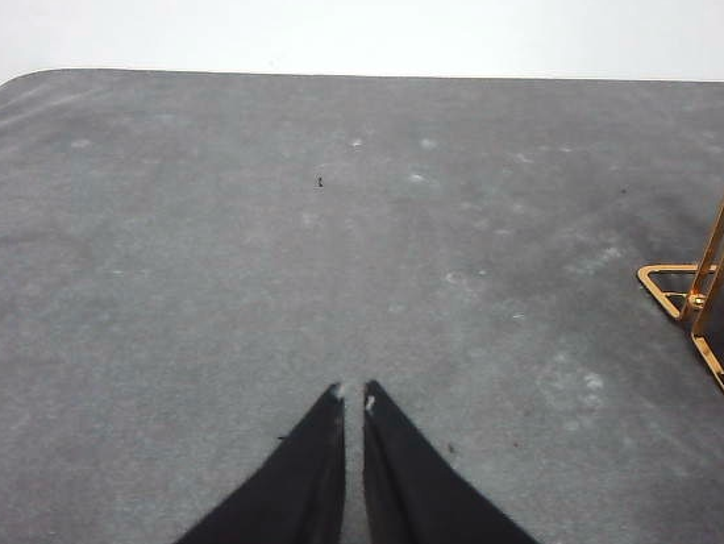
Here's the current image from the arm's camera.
By my estimate, the point at <207, 70> is 0.691 meters from the camera.
The photo places the point at <478, 408> at a depth of 0.279 meters.
The z-distance from the camera to the point at <557, 277> is 0.368 meters.
The point at <672, 198> lies at roughly 0.459 meters from the camera.
Of the pair the point at <192, 452> and the point at <467, 347>, the one farther out is the point at <467, 347>.
The point at <557, 277> and the point at <478, 408> are 0.125 meters apart.
The point at <91, 539> lies at roughly 0.222 meters from the camera.
In the real scene, the point at <672, 198> and the point at <91, 539> are separated by 0.439 meters, point to point.
